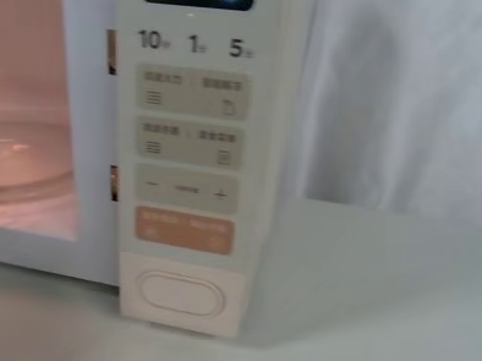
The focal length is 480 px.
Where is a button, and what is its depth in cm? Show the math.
Pixel: (180, 295)
Edge pixels: (138, 285), (224, 302)
Span in the image = √((224 − 138)² + (302 − 285)²) = 88 px
Actual span ≈ 5.7 cm
Distance = focal length × actual span ÷ span in the image = 480 × 5.7 ÷ 88 = 31.1 cm
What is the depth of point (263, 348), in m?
0.33
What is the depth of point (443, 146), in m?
0.56
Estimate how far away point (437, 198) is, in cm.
58.5
